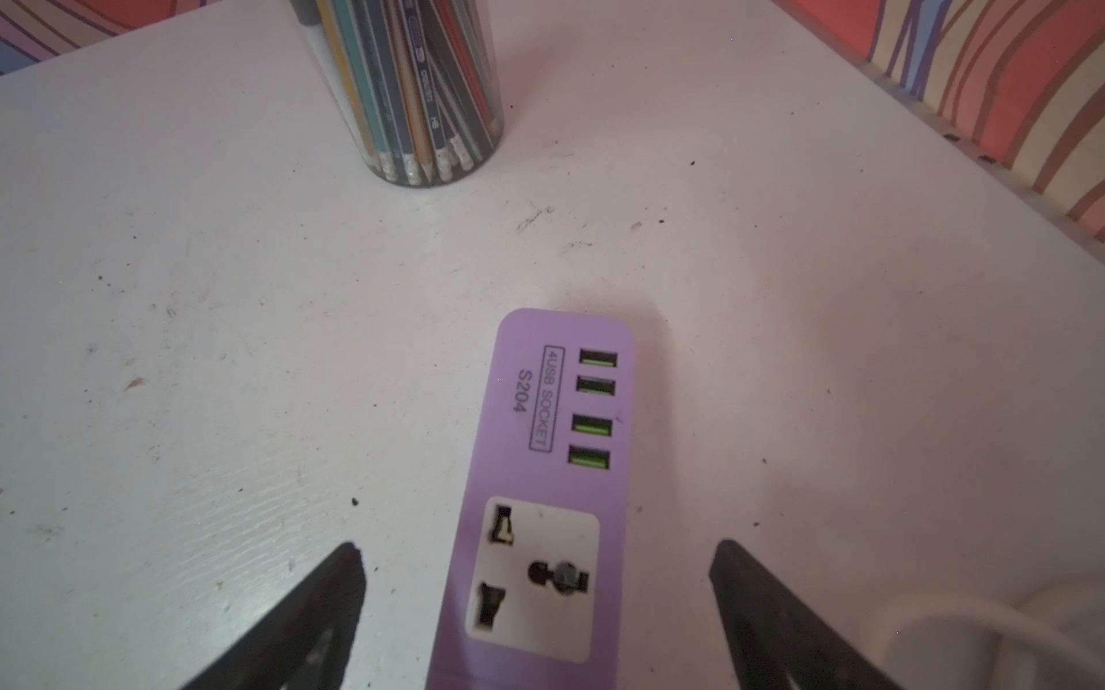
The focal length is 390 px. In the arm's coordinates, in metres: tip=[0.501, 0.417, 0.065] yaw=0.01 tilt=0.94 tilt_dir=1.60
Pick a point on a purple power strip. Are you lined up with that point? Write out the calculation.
Purple power strip: at (550, 478)
Going straight down, the gripper lands at: (537, 563)
Offset right in the image ≈ 0.003 m
Offset up in the image ≈ 0.022 m
Image right, in the arm's axes = (cos(yaw), sin(yaw)) = (cos(0.01), sin(0.01)) = (1.000, 0.010)
Image up, in the arm's axes = (-sin(yaw), cos(yaw)) = (-0.010, 1.000)
Move = offset right × image right + offset up × image up = 0.003 × (1.000, 0.010) + 0.022 × (-0.010, 1.000) = (0.003, 0.022) m
Goal = tip + move = (0.501, 0.417) + (0.003, 0.022) = (0.504, 0.439) m
Length of the move = √(0.003² + 0.022²) = 0.022 m
Lined up (within 0.02 m)? 0.022 ≥ 0.02, so no
